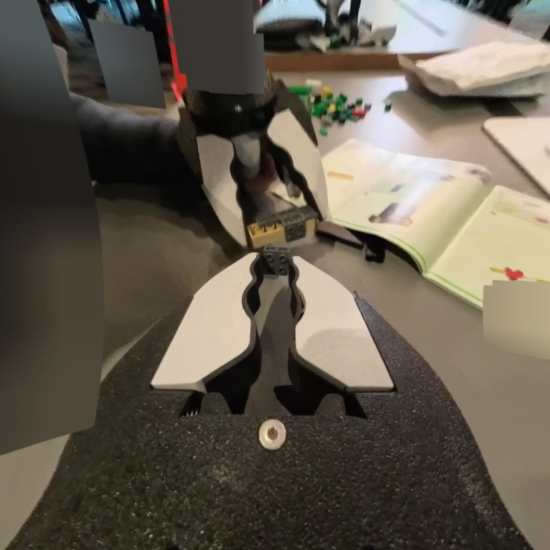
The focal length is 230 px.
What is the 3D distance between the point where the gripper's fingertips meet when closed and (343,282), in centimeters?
8.5

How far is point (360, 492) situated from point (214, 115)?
0.719 ft

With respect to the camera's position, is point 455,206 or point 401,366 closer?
point 401,366

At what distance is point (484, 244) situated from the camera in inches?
8.46

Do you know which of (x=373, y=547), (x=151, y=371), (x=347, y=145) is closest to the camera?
(x=373, y=547)

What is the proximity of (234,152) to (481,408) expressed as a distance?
0.237m

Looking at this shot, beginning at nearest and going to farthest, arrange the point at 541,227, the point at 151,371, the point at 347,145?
1. the point at 151,371
2. the point at 541,227
3. the point at 347,145

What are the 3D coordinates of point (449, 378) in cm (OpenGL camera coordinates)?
(11.6, -6.9, -15.3)

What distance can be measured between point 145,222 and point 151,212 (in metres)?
0.017

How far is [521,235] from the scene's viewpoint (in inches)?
8.65

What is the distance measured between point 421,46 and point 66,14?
534.5cm

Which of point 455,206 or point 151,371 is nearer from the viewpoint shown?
point 151,371

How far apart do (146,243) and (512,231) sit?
0.364 m

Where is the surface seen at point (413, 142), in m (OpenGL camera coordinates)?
(0.203, 0.194, -0.338)

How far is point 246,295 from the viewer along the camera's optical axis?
0.312 feet

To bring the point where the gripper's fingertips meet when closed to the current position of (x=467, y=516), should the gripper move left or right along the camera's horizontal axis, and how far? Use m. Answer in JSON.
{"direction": "right", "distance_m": 0.033}

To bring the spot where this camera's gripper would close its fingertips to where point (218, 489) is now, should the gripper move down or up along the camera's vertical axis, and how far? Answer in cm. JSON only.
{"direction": "down", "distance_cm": 4.9}

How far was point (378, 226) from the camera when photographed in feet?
0.711

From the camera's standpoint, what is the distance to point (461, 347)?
16.4cm

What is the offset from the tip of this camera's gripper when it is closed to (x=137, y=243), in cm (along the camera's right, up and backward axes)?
(-14.3, 2.3, -9.7)

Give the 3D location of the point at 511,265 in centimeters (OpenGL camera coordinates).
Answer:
(20.6, 0.9, -20.1)

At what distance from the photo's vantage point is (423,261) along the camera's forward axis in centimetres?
19.7

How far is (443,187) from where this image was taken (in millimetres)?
244

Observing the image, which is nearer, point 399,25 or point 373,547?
point 373,547

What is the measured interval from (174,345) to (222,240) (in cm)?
17.6

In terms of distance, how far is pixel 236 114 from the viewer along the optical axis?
180 mm

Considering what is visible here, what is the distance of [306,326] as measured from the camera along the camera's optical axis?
0.265 ft
